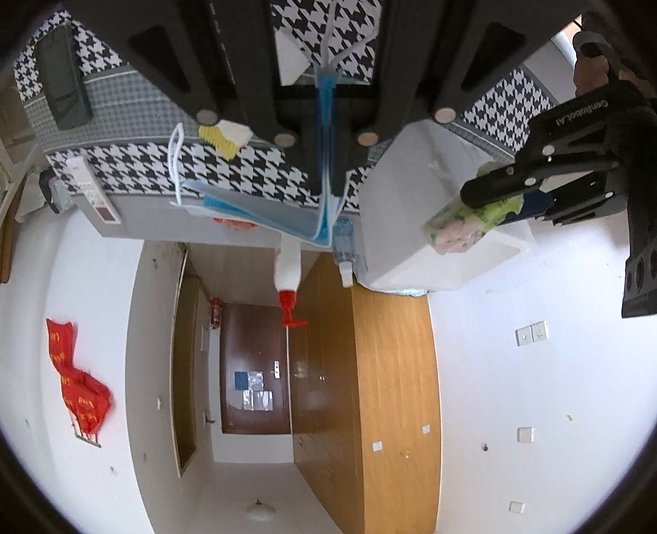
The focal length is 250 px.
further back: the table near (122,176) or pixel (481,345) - pixel (481,345)
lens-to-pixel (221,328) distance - 3.42 metres
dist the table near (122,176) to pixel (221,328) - 3.60 metres
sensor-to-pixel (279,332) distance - 3.67 metres
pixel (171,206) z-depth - 0.39 metres
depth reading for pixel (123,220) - 0.40 metres
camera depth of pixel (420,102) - 0.07 metres
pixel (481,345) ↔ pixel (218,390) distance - 3.41 metres
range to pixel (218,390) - 3.01 metres
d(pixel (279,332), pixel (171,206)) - 3.56 metres
